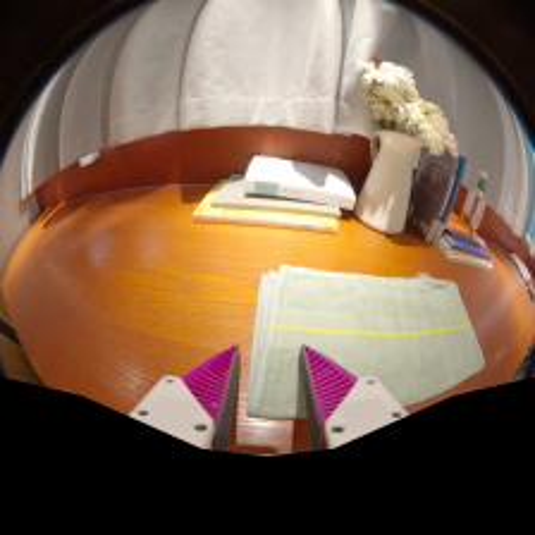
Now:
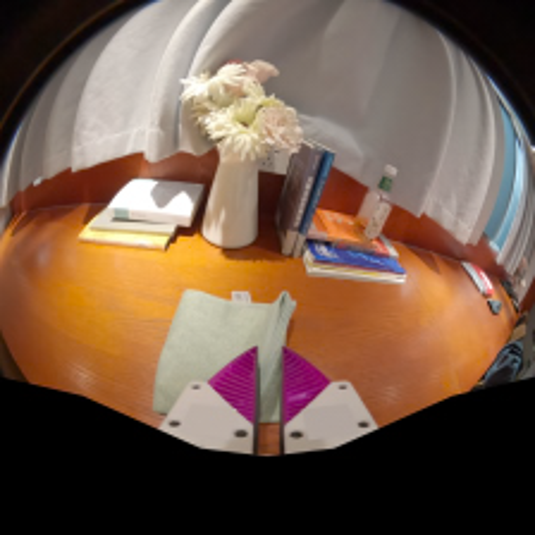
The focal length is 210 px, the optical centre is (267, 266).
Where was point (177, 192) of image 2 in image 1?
[324, 173]
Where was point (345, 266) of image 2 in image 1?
[466, 253]
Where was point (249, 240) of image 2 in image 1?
[402, 226]
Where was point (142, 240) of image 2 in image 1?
[305, 220]
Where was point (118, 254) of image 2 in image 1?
[275, 236]
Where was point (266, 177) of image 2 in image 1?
hidden
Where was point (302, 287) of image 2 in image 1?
[451, 270]
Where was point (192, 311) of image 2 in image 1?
[412, 292]
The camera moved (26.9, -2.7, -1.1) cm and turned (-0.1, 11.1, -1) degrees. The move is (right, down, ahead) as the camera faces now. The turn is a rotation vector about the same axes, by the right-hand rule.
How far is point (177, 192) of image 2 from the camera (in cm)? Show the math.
Match in image 1: (324, 173)
Lens distortion: too large to triangulate
Depth by eye ~ 46.1 cm
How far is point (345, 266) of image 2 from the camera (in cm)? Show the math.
Match in image 1: (466, 253)
Lens distortion: too large to triangulate
Depth by eye ~ 45.4 cm
